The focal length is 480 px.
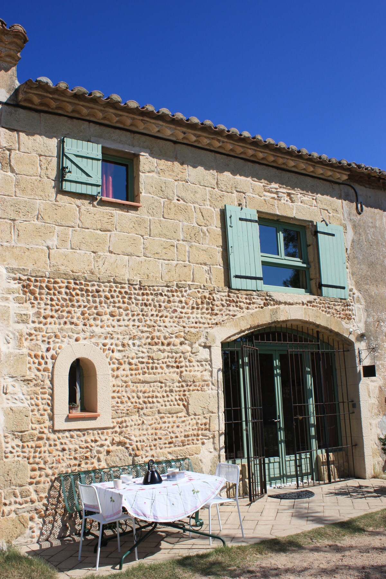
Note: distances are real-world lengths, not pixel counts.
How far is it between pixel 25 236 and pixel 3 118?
145cm

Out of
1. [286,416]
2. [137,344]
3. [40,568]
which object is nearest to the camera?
[40,568]

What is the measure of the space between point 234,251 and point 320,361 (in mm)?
2258

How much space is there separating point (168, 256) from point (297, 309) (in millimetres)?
2335

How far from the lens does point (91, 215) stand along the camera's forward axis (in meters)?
6.05

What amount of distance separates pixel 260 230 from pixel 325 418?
3.14m

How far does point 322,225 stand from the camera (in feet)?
26.4

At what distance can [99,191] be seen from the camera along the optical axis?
6133 mm

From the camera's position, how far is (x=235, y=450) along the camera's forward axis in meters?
6.73

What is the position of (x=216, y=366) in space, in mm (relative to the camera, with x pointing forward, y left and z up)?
(6594, -330, -1056)

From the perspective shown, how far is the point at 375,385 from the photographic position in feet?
26.8

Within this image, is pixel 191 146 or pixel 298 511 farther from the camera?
pixel 191 146

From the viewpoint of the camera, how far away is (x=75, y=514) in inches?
208

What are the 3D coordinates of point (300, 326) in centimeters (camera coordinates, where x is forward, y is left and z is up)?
(778, -175, -61)

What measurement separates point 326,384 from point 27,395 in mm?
4917

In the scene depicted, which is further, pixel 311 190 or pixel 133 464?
pixel 311 190

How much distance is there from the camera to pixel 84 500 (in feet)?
14.8

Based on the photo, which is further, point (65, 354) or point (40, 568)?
point (65, 354)

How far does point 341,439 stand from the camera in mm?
7859

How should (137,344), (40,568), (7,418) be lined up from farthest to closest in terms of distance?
(137,344) > (7,418) > (40,568)

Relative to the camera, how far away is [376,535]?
4.82 metres

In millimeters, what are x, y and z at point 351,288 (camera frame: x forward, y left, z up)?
(8242, -2726, 19)

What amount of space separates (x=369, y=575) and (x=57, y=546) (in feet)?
10.0
